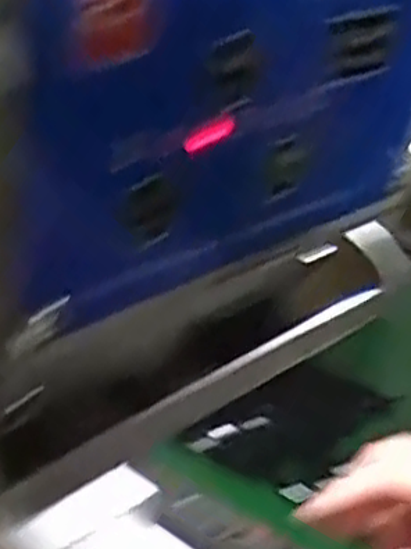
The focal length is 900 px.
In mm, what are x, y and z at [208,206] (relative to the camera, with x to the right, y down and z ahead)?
(1, -16, 211)

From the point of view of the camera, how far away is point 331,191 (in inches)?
10.05

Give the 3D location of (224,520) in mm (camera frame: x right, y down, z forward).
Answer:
(15, 198, 722)

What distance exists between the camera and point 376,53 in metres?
0.24

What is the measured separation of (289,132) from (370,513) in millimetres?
293

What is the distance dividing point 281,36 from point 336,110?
0.120 feet

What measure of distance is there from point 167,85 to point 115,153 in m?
0.02

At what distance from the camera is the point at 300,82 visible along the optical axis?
8.77 inches

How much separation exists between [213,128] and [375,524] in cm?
32.1

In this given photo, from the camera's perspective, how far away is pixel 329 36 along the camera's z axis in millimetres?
224

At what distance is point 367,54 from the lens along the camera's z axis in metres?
0.24

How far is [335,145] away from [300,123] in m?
0.02

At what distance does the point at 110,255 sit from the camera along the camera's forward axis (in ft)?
0.61

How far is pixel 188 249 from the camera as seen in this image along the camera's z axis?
207 millimetres

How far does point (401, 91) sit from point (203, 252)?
9.5 cm

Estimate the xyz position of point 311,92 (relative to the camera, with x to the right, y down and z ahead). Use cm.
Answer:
(2.6, -4.5, 22.8)

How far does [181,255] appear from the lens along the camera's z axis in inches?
8.07

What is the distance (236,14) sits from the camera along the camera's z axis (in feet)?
0.63
